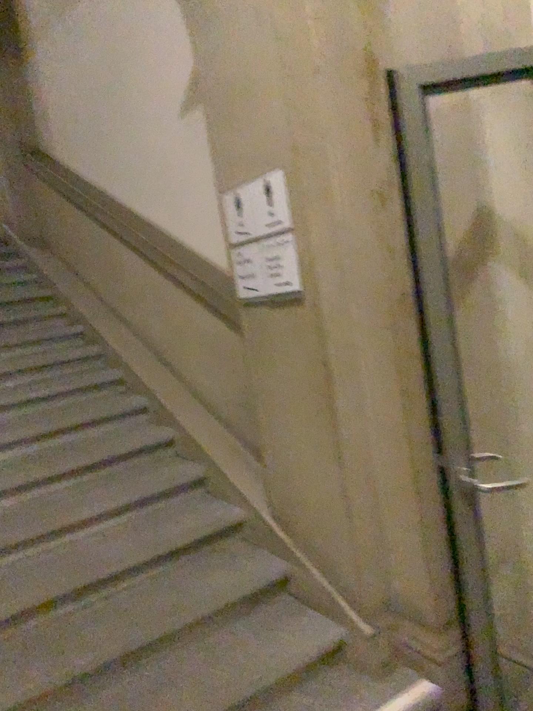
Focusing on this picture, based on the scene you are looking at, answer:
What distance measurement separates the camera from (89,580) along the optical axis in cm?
237

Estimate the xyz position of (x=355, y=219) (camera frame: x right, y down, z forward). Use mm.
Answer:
(304, -433, 1991)

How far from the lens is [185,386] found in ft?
10.9

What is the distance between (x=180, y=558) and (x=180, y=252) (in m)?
1.48

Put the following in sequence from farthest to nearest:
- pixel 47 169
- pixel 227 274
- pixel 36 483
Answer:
pixel 47 169, pixel 36 483, pixel 227 274

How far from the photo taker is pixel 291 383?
7.15 feet

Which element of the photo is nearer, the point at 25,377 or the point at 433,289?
the point at 433,289

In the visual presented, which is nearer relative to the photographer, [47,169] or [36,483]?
[36,483]

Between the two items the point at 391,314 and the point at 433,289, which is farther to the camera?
the point at 391,314

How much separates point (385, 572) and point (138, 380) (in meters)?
1.85

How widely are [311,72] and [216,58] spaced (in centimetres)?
41

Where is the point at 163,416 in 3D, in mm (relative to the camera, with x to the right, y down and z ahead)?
(-553, 375, 3215)

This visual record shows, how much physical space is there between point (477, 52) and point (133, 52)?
8.02ft

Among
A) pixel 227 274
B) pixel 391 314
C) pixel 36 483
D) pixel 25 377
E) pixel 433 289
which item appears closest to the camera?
pixel 433 289

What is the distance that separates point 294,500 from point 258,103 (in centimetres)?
148

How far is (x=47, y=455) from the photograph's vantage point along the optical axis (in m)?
2.98

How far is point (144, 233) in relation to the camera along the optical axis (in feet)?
10.9

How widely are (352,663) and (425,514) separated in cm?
69

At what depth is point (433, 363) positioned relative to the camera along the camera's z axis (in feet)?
5.10

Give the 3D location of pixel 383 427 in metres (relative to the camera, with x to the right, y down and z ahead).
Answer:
(0.41, 0.28, 2.07)

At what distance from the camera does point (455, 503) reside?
200 centimetres

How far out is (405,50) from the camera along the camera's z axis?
1763mm

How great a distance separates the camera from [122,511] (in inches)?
108
